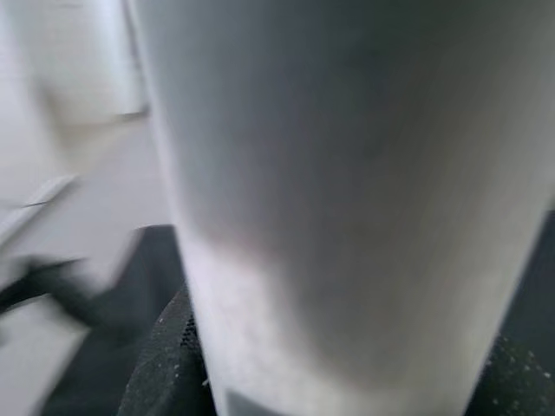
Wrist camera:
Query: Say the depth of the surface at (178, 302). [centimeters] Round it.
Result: approximately 7 centimeters
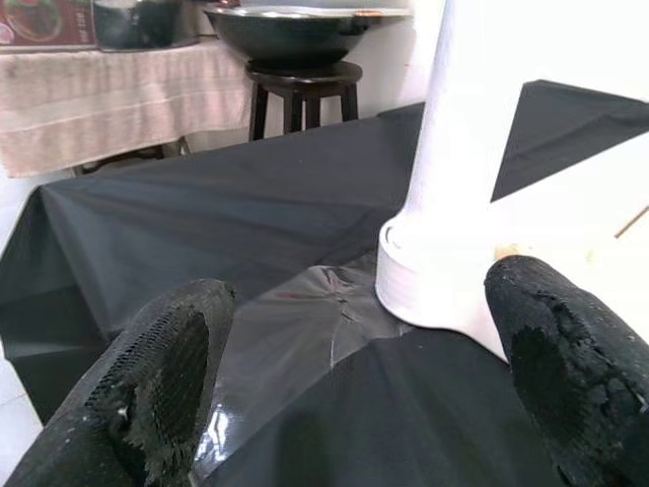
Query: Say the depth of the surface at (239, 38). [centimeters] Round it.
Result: approximately 80 centimeters
